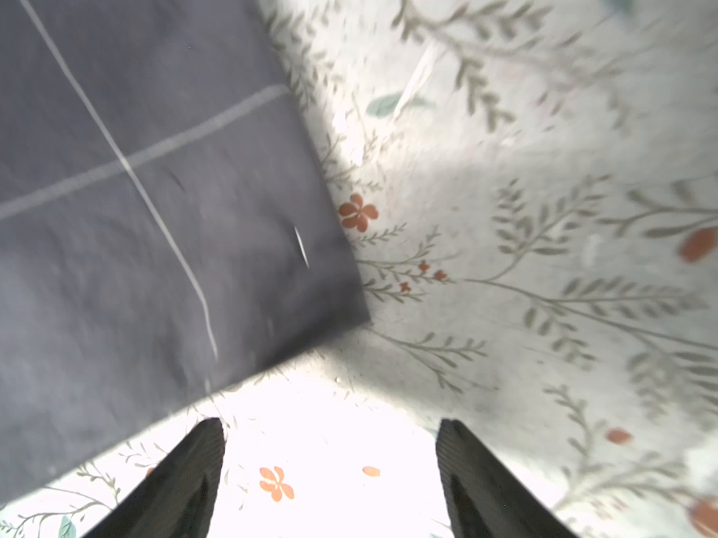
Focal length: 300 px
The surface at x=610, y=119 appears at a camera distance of 99 millimeters.
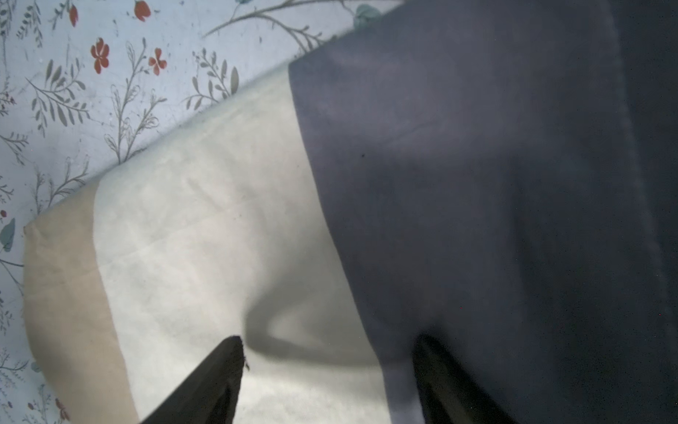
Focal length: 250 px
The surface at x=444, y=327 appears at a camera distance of 96 millimeters.
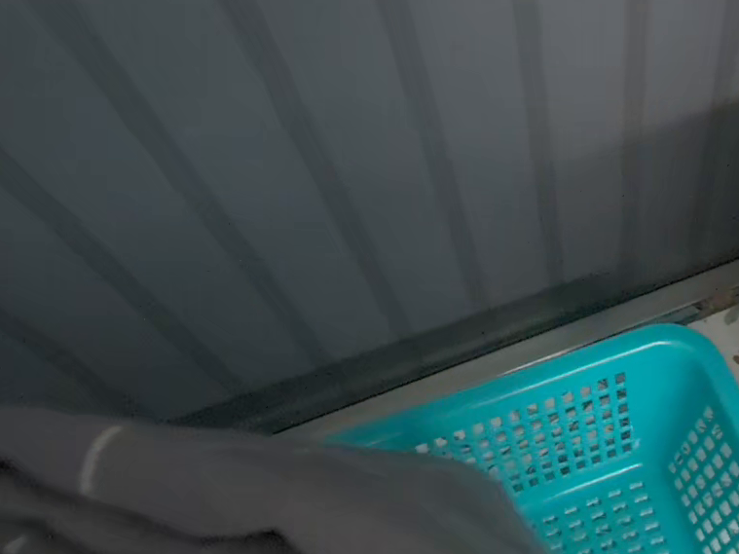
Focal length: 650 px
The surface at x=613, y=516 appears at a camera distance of 380 millimeters.
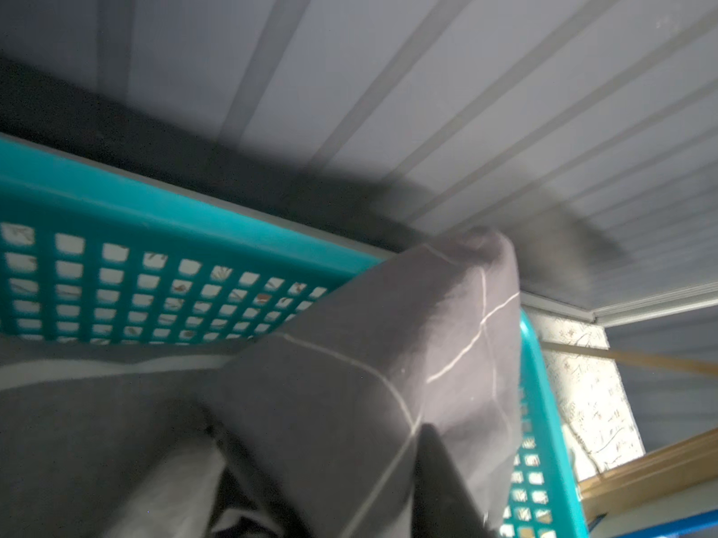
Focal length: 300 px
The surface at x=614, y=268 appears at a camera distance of 468 millimeters.
